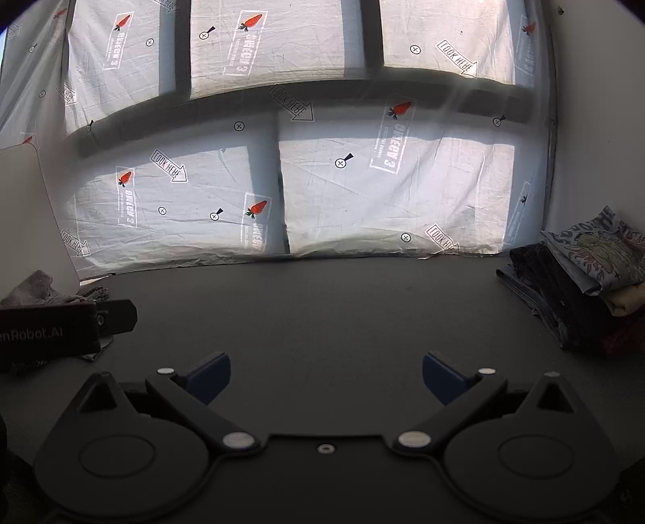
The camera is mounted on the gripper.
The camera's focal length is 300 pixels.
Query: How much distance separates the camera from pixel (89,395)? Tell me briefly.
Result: About 6cm from the camera.
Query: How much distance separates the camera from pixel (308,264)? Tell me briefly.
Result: About 85cm from the camera.
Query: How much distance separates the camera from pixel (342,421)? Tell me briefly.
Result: About 40cm from the camera.
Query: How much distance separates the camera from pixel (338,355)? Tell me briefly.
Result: About 52cm from the camera.
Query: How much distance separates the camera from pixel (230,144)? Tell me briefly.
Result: About 73cm from the camera.
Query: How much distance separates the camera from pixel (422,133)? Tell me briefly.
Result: About 71cm from the camera.
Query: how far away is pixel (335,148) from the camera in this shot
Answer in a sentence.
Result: It's about 74cm away.
